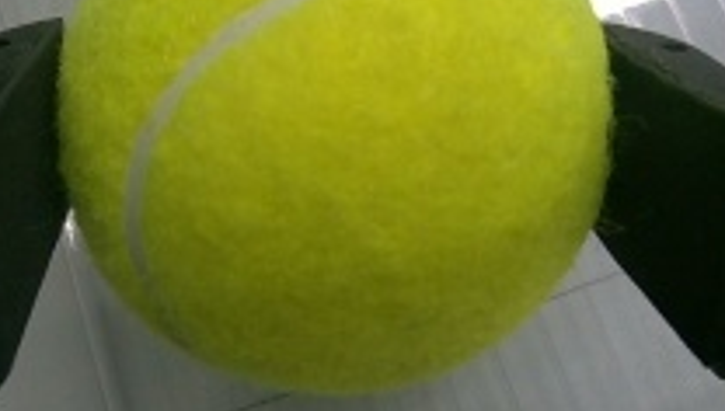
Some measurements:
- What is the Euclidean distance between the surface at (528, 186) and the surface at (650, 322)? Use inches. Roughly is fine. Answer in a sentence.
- Measured point to point, the surface at (528, 186) and the surface at (650, 322) are 3 in apart.
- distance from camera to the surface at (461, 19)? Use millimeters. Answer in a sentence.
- The distance from the camera to the surface at (461, 19) is 78 mm.
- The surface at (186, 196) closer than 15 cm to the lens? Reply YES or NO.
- YES
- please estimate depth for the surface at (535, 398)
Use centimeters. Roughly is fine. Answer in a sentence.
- The estimated depth of the surface at (535, 398) from the camera is 14 cm.
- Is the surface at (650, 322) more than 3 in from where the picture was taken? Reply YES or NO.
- YES
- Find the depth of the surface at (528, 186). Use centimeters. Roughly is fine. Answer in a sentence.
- The surface at (528, 186) sits 8 cm from the camera.
